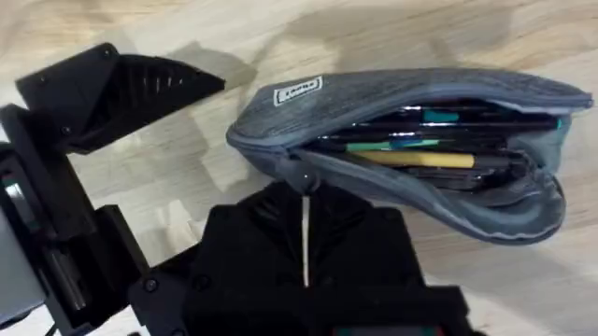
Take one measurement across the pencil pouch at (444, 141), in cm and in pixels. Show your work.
True size ≈ 22.3 cm
Edge pixels: (256, 94), (556, 170)
Size in pixels = √((556 - 256)² + (170 - 94)²) = 309 px
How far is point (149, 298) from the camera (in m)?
0.179
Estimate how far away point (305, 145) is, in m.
0.218
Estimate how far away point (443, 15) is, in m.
0.260
